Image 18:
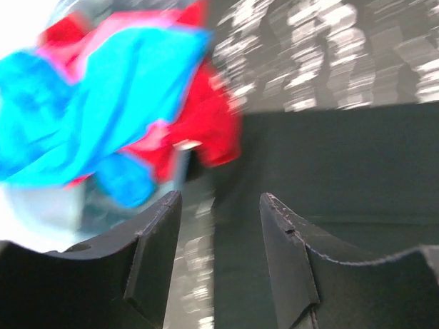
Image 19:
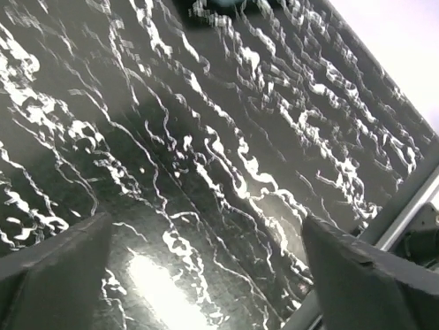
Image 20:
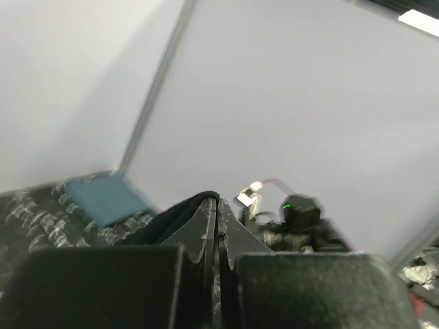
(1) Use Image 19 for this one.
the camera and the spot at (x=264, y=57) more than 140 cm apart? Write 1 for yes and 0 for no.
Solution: 0
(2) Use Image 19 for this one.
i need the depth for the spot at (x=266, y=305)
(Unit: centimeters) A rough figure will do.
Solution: Approximately 47 cm
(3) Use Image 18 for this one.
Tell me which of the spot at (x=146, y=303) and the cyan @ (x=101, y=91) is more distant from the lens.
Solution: The cyan @ (x=101, y=91)
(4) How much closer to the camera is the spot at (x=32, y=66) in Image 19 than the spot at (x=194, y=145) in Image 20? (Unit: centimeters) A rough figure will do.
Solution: 57 cm
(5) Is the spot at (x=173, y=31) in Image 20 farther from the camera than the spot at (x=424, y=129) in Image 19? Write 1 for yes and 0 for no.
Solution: 1
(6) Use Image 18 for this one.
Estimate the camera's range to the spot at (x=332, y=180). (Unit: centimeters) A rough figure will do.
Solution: Approximately 33 cm
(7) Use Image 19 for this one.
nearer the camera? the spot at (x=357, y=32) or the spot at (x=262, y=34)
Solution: The spot at (x=262, y=34)
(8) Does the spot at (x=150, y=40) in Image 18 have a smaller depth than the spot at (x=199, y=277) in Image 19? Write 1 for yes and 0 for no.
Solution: 1
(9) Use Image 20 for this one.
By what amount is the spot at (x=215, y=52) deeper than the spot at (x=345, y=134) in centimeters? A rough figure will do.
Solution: Approximately 14 cm
